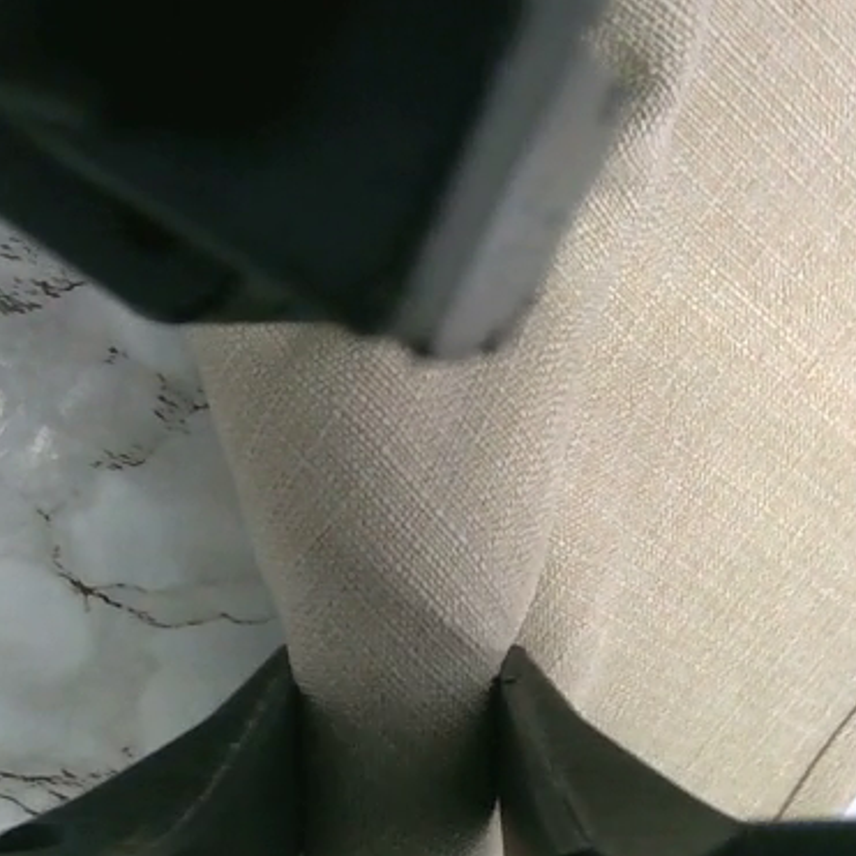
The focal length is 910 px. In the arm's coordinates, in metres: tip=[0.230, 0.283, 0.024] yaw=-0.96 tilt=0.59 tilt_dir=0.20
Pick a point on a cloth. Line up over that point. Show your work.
Cloth: pixel (831, 372)
Where the gripper would land: (403, 668)
Gap right in the image ≈ 0.082 m
Gap up in the image ≈ 0.043 m
Image right, in the arm's axes = (cos(yaw), sin(yaw)) = (cos(-0.96), sin(-0.96)) = (0.574, -0.819)
Image up, in the arm's axes = (-sin(yaw), cos(yaw)) = (0.819, 0.574)
Move = gap right · image right + gap up · image up = 0.082 · (0.574, -0.819) + 0.043 · (0.819, 0.574) = (0.082, -0.042) m
New position = tip + move = (0.230, 0.283) + (0.082, -0.042) = (0.312, 0.241) m
Length of the move = √(0.082² + (-0.042)²) = 0.092 m
Lined up already (within 0.02 m)? 0.092 ≥ 0.02, so no
